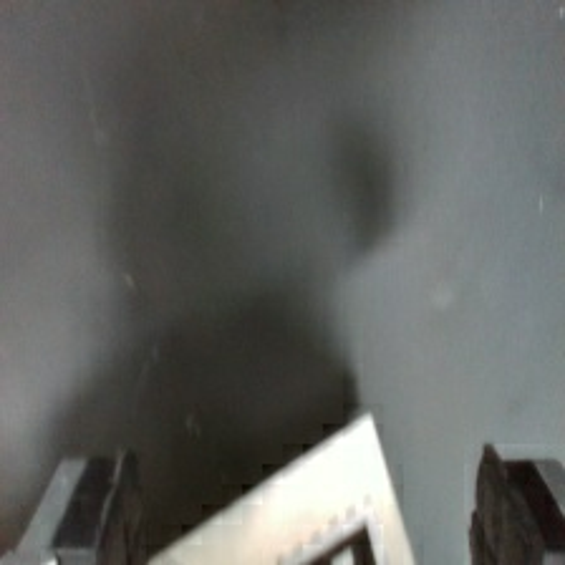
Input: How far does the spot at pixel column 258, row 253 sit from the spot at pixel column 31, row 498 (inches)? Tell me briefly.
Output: Best guess: 2.7 inches.
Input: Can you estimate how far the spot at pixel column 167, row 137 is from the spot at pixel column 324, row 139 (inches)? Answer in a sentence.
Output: My estimate is 1.3 inches.
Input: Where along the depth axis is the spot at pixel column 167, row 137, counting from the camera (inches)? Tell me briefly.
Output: 3.2 inches.
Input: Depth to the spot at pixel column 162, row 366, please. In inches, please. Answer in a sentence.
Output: It's about 3.8 inches away.
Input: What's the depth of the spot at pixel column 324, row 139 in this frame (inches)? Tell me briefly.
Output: 3.5 inches or so.
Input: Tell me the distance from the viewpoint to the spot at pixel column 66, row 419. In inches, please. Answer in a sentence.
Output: It's 3.8 inches away.
